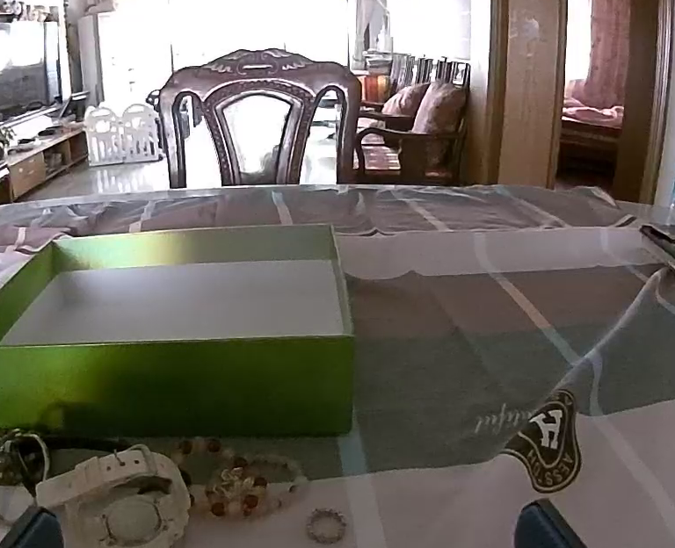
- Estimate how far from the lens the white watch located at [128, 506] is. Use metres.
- 0.256 metres
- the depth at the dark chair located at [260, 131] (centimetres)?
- 117.6 centimetres
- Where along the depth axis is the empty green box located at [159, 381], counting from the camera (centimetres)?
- 31.4 centimetres
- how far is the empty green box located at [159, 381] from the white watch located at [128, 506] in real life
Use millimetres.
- 82 millimetres
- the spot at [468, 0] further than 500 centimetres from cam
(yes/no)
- no
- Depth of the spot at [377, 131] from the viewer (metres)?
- 2.946 metres
